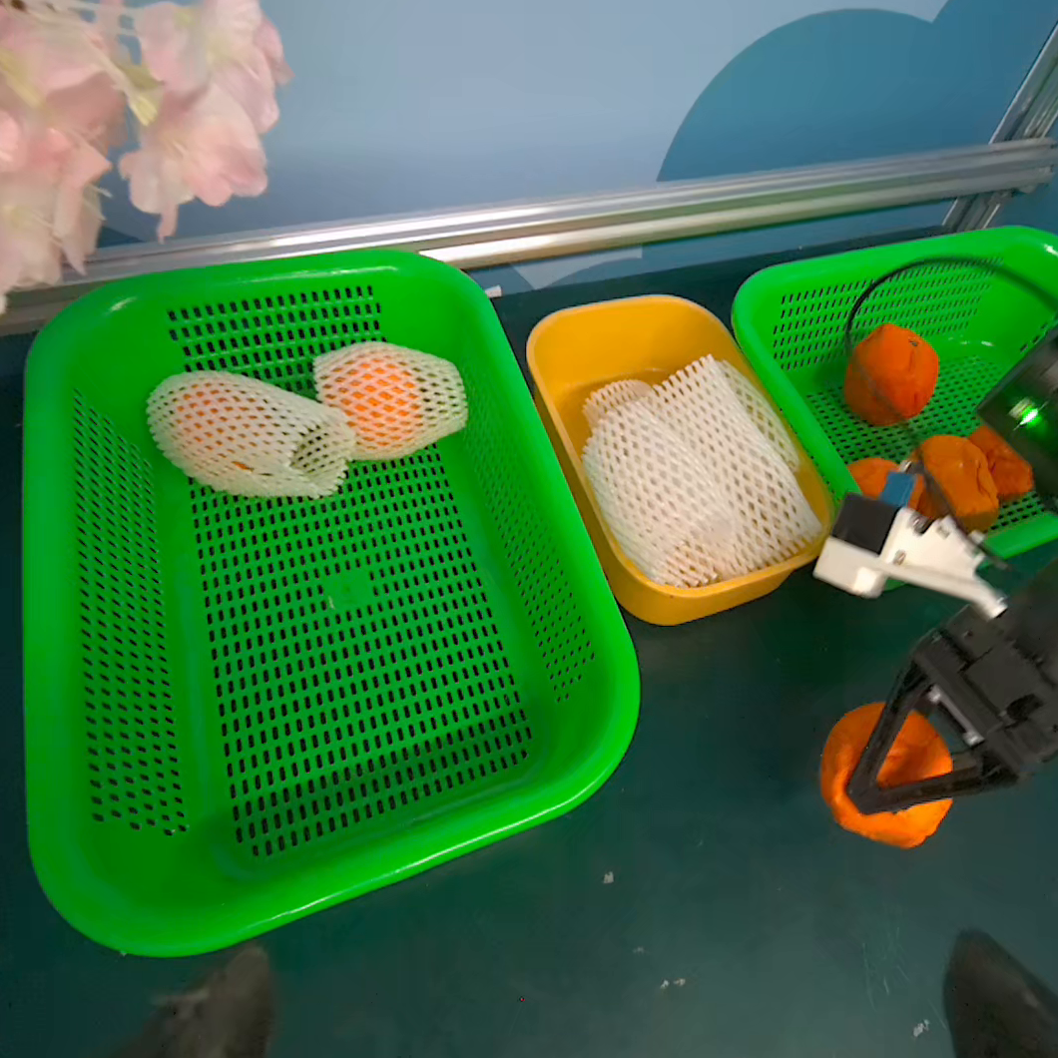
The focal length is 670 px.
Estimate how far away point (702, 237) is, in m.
0.621
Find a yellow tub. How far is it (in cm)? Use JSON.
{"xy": [624, 338], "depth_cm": 53.5}
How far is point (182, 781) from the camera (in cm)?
35.1
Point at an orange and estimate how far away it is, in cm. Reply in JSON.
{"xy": [890, 384], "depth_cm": 53.9}
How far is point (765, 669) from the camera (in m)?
0.452
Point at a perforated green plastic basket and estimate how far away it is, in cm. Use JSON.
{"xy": [331, 688], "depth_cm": 39.8}
